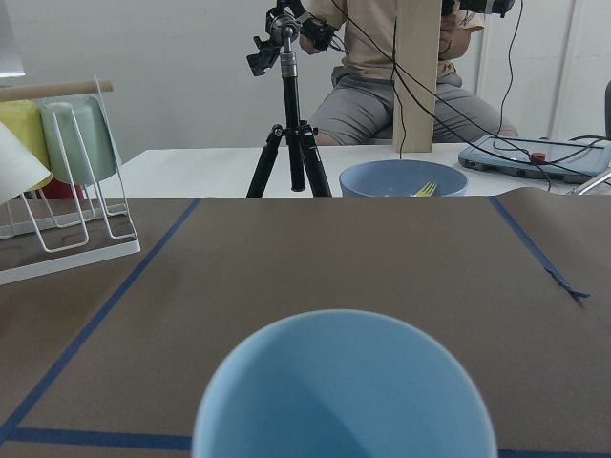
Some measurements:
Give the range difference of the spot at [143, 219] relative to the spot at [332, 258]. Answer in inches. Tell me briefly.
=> Roughly 4.3 inches farther from the camera.
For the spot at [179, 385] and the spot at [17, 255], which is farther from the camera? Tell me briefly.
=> The spot at [17, 255] is the farther one.
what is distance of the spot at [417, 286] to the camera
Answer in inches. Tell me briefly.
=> Looks like 15.8 inches.
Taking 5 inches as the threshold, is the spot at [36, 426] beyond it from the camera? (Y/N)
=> Y
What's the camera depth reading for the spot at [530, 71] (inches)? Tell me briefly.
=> The depth is 88.7 inches.
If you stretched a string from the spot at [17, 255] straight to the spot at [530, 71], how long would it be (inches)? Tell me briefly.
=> About 96.1 inches.
